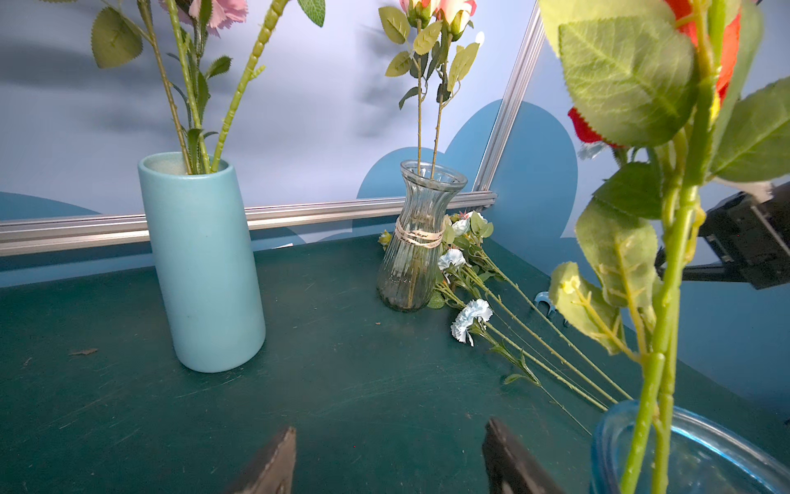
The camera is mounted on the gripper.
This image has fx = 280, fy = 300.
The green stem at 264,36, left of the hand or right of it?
left
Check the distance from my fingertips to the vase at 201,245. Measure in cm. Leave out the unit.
22.9
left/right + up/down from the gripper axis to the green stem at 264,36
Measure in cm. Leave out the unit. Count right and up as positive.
[-8.1, 13.0]
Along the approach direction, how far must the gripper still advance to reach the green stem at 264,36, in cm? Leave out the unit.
15.9
